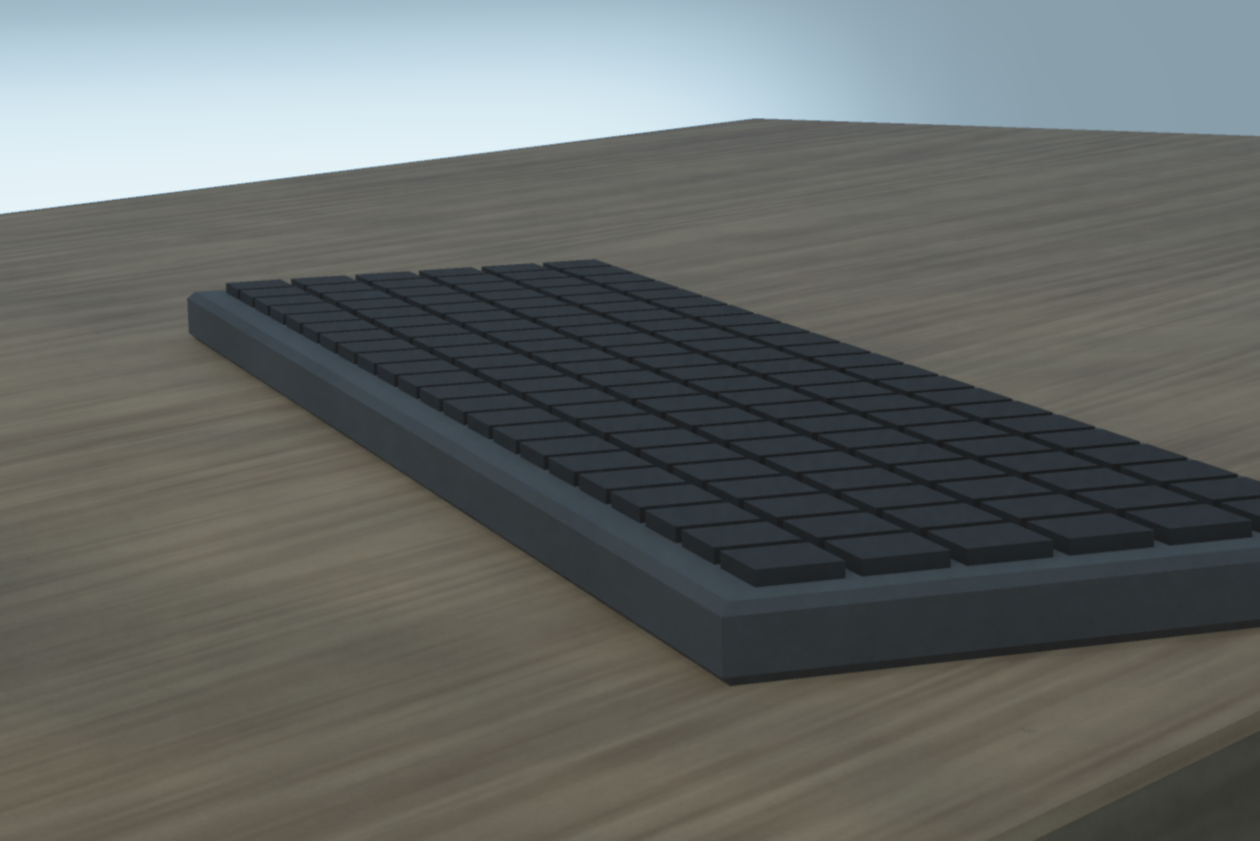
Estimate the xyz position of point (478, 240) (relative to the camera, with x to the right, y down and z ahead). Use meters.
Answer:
(-0.055, -0.065, 1.142)

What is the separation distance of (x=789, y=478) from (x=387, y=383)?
167 millimetres

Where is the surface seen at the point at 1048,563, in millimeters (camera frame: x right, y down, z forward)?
(70, 24, 528)

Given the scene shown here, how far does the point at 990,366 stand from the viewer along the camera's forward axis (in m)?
0.827

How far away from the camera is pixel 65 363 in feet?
2.854

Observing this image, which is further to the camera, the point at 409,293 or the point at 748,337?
the point at 409,293

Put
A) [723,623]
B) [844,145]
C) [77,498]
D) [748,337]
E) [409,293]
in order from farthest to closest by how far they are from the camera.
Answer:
1. [844,145]
2. [409,293]
3. [748,337]
4. [77,498]
5. [723,623]

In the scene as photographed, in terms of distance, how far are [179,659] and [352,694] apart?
4.1 centimetres

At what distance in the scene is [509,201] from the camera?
1279 mm

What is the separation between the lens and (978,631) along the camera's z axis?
52.0 centimetres

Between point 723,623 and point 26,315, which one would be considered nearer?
point 723,623

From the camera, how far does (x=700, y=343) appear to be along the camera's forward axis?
0.765 meters

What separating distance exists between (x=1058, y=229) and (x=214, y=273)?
0.993ft

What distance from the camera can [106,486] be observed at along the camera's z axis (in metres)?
0.690

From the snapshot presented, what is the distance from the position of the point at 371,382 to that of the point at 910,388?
129 millimetres

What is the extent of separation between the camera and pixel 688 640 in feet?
1.705

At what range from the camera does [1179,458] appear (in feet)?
1.978
